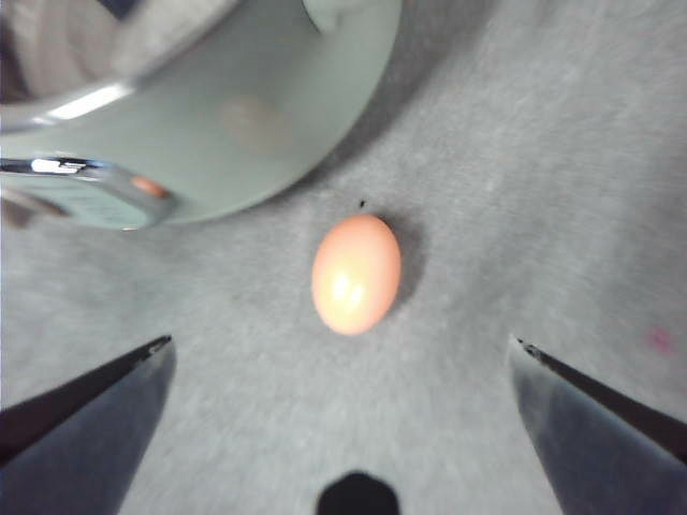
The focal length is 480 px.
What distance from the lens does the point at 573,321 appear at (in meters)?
0.233

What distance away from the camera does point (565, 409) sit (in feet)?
0.353

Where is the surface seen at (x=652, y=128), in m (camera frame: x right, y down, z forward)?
(0.149, -0.063, 0.241)

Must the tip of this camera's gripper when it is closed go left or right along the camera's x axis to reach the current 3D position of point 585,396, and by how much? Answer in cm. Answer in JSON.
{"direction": "right", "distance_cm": 4.9}

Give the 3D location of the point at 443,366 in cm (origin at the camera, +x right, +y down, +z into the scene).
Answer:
(4.6, 5.6, 24.3)

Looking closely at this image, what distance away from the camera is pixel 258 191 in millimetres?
238

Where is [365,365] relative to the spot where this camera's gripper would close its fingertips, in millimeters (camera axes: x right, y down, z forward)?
(7, 31, 118)

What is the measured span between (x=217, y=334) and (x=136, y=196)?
3.91 inches

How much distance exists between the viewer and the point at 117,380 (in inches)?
3.94

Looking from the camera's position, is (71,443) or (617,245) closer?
(71,443)

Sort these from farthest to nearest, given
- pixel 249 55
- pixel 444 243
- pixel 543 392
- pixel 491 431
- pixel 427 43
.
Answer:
pixel 427 43 → pixel 444 243 → pixel 491 431 → pixel 249 55 → pixel 543 392

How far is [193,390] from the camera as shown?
269 mm

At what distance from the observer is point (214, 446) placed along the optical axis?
0.261 metres

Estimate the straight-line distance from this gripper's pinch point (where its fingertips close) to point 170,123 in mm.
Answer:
105

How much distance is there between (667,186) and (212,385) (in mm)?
254

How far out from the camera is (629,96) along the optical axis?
24.6cm

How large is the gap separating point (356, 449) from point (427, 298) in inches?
3.31

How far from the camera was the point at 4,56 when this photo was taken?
0.254 meters

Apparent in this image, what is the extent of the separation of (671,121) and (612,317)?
0.102 meters

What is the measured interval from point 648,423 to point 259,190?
189mm

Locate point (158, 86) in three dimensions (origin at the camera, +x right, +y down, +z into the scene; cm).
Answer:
(-6.2, -5.5, 15.6)

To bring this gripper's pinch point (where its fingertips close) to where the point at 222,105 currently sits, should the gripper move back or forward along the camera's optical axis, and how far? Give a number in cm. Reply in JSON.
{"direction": "forward", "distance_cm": 4.4}

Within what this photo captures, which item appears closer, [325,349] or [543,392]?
[543,392]

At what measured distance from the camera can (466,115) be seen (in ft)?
0.864

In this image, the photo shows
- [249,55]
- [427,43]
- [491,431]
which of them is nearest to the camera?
[249,55]

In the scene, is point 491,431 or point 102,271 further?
point 102,271

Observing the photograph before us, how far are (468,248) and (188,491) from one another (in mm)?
197
